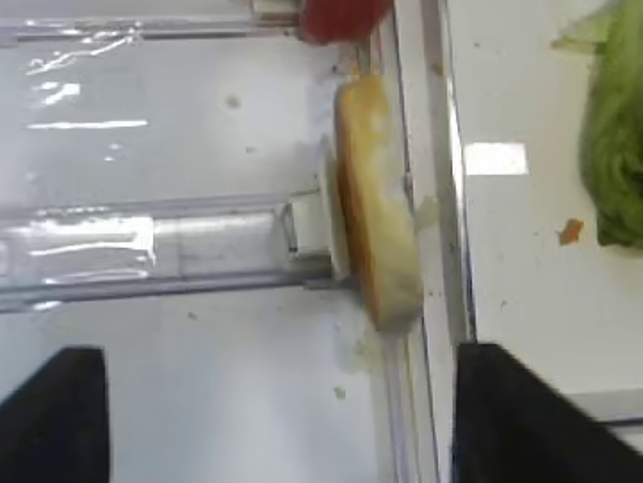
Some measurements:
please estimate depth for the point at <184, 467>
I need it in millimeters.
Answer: 325 millimeters, roughly.
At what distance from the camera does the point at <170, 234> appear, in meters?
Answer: 0.333 meters, roughly.
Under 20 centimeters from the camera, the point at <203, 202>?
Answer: nope
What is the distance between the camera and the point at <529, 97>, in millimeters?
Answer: I'd estimate 360 millimeters.
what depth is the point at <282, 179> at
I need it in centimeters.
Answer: Depth: 34.3 centimeters.
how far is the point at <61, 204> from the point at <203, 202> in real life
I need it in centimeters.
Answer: Roughly 5.4 centimeters in a straight line.
